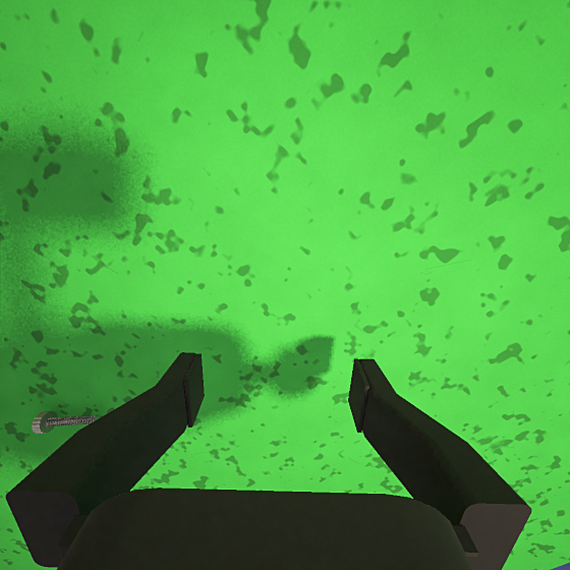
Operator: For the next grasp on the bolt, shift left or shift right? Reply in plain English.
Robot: Left!
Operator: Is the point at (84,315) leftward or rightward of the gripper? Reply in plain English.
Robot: The point at (84,315)? left.
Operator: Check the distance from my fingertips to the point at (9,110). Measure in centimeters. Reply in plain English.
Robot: The point at (9,110) is 15.3 centimeters away.
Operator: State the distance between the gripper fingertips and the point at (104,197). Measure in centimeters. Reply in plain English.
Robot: It's 10.9 centimeters.
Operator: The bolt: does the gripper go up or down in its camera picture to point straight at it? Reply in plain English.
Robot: It's down.
